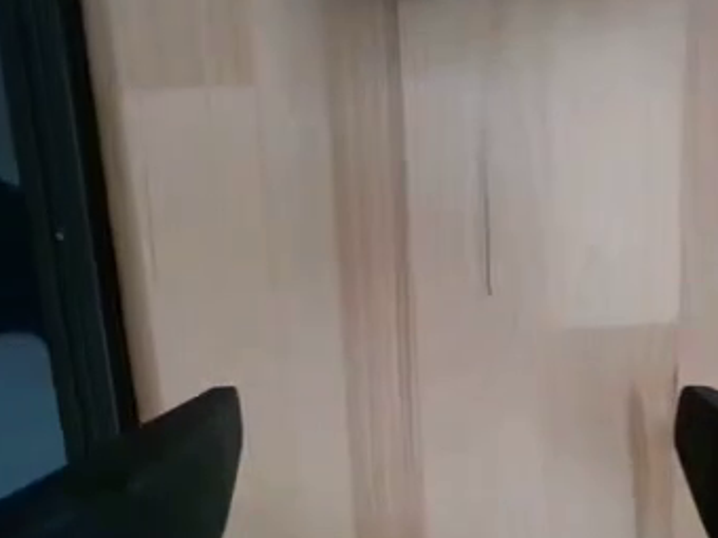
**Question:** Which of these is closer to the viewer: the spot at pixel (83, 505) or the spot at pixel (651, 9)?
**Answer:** spot at pixel (83, 505)

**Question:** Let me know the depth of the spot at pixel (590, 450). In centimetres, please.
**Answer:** 24.2

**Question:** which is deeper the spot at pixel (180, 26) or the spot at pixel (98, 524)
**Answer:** spot at pixel (180, 26)

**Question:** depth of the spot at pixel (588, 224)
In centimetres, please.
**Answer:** 22.8

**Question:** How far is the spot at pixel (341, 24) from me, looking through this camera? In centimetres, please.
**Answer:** 21.7

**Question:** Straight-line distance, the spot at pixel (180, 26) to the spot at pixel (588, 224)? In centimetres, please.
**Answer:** 14.6

